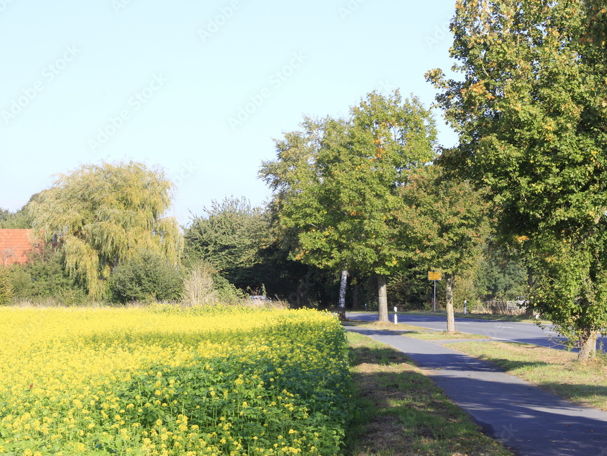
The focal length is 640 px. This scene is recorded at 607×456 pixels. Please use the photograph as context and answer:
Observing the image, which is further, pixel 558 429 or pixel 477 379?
pixel 477 379

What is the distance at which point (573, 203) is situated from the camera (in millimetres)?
13389

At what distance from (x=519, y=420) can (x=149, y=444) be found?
6045 millimetres

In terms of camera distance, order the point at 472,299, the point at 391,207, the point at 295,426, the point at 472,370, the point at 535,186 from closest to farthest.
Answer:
the point at 295,426 → the point at 535,186 → the point at 472,370 → the point at 391,207 → the point at 472,299

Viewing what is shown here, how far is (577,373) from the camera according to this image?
14.3m

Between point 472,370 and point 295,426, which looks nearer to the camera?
point 295,426

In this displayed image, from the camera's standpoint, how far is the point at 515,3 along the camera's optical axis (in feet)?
50.5

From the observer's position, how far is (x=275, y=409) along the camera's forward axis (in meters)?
7.08

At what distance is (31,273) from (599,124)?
1407 inches

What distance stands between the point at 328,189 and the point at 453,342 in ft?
57.0

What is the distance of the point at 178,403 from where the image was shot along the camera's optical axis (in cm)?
708

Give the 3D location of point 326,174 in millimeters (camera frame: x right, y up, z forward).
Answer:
(1430, 3378, 40867)

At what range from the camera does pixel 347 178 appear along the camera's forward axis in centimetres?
3745

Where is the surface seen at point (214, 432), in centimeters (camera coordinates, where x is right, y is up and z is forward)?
(-93, -213, 672)

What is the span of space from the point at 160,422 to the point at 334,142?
36012 millimetres

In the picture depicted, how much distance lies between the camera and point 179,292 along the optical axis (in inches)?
1356

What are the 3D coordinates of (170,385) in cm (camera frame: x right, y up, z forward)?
(-151, -178, 733)

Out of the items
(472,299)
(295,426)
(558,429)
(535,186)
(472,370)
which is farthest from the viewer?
(472,299)

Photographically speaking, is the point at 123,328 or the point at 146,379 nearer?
the point at 146,379

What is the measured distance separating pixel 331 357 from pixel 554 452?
3719mm

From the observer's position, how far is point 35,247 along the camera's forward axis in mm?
43513

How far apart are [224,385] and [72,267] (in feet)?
110

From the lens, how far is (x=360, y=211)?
125ft
